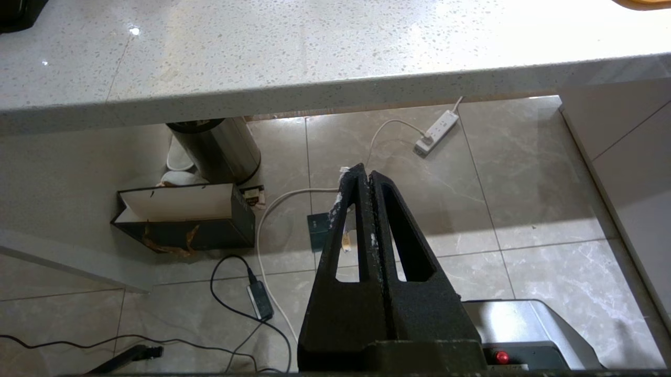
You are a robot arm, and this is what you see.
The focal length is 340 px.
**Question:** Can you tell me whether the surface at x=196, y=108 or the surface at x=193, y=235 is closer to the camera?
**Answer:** surface at x=196, y=108

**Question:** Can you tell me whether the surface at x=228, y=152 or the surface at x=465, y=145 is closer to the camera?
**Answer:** surface at x=228, y=152

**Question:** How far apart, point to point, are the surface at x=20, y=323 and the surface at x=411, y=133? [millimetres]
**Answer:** 1436

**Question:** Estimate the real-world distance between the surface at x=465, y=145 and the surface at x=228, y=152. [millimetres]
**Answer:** 847

